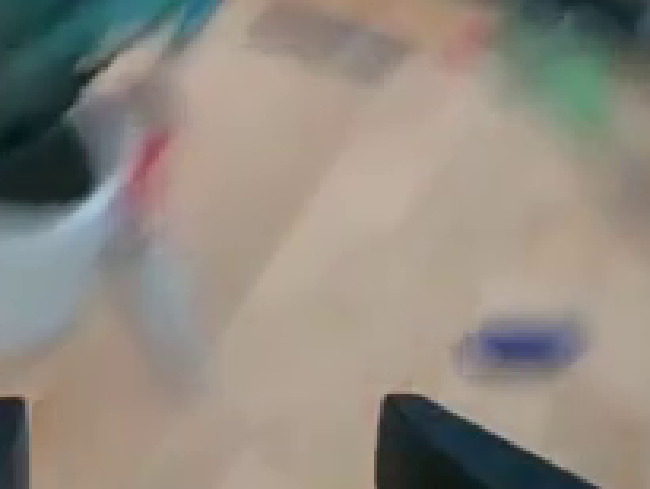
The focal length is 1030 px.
range to point [477, 306]: 507 mm
point [169, 442] distance from viewpoint: 398 mm
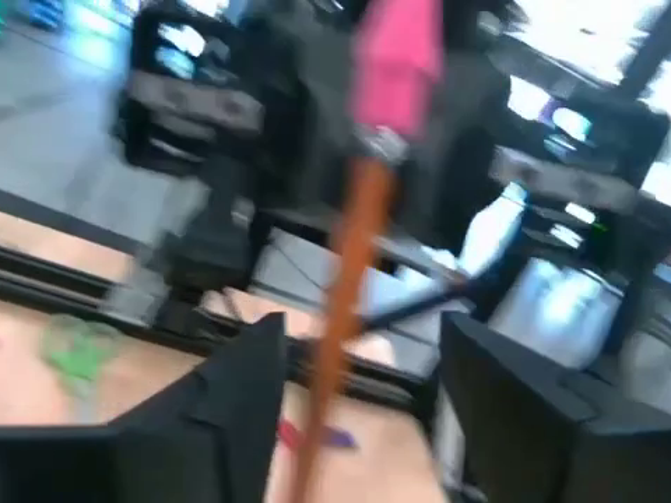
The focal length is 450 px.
range to point [3, 76]: 3619 mm
point [55, 56] distance from viewpoint: 4792 mm
